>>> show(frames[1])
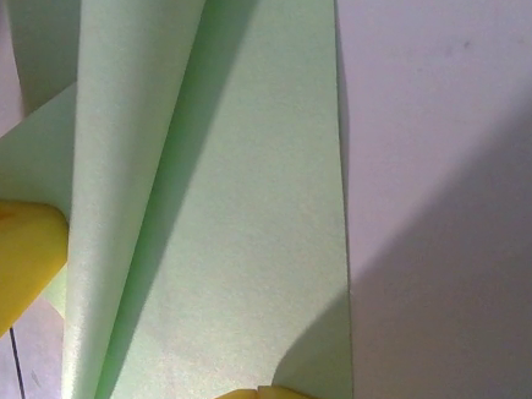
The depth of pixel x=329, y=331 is 7.8 cm.
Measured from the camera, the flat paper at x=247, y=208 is 8.5 cm away.
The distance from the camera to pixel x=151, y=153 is 8.6 cm.
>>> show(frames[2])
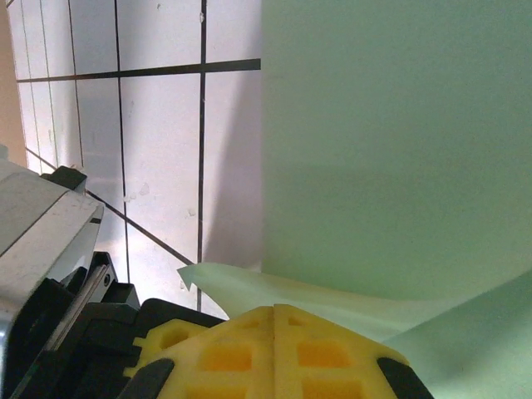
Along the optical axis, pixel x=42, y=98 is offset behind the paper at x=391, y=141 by 29.6 cm.
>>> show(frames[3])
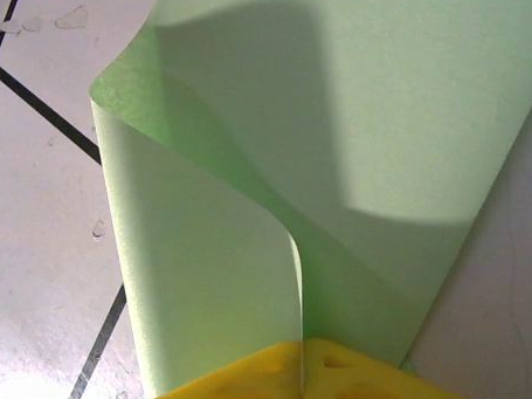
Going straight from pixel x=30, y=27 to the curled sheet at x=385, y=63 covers 12.6 cm.
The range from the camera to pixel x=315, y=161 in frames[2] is 10.8 cm.
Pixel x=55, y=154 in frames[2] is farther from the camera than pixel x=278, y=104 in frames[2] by 26.3 cm.
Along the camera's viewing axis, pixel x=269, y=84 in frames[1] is 7.7 cm out.
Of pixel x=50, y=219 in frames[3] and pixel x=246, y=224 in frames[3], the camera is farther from pixel x=50, y=219 in frames[3].
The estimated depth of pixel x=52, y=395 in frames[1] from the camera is 16.8 cm.
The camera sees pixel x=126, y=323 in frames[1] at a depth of 12.0 cm.
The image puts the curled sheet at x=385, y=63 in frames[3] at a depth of 9.0 cm.
